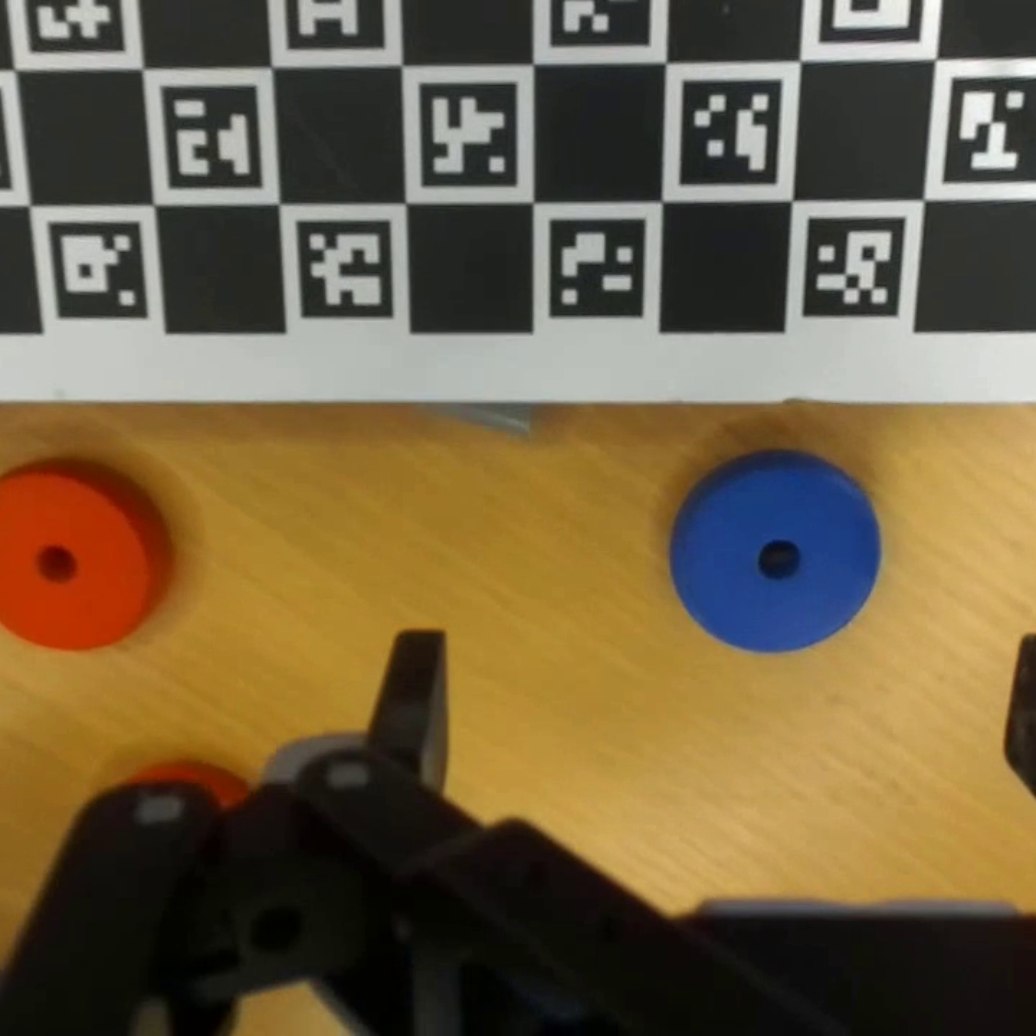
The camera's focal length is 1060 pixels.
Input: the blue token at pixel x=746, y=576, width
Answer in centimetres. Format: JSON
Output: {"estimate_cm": 3.8}
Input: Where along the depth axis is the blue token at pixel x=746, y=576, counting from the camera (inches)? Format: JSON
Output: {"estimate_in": 7.6}
